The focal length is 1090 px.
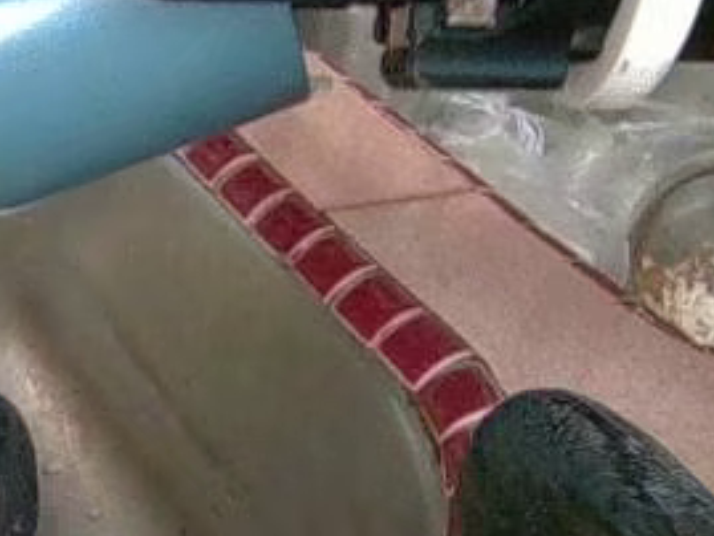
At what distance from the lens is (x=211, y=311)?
12.82 inches

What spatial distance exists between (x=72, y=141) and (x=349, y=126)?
0.166 m

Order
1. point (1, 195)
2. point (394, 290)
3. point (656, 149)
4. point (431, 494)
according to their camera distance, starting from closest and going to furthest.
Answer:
point (1, 195) → point (431, 494) → point (394, 290) → point (656, 149)

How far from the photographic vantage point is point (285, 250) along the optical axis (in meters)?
0.302

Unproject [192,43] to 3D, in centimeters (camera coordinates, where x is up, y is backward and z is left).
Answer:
(4.2, -20.0, 3.1)

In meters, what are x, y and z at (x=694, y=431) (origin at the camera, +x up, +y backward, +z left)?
(-0.040, -0.273, -0.081)

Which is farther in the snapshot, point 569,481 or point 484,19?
point 484,19

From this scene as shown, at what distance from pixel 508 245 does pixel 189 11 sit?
15.5 cm

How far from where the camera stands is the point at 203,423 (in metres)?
0.335

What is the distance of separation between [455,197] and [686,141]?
35.6 centimetres

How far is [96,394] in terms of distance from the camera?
38.5cm

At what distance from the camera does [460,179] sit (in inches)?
13.99

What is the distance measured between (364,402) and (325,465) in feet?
0.084

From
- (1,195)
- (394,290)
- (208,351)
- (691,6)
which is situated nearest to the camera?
(691,6)

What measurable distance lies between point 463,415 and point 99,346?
17.1 cm

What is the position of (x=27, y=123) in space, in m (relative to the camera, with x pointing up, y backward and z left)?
(0.029, -0.204, 0.065)

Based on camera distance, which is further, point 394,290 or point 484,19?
point 394,290

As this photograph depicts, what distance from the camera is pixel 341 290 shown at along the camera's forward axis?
290mm

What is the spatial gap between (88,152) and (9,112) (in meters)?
0.018

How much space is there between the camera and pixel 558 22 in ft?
0.633

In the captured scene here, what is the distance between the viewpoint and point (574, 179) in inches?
24.45

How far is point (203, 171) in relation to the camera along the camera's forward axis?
327mm

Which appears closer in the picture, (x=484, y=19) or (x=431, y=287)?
(x=484, y=19)
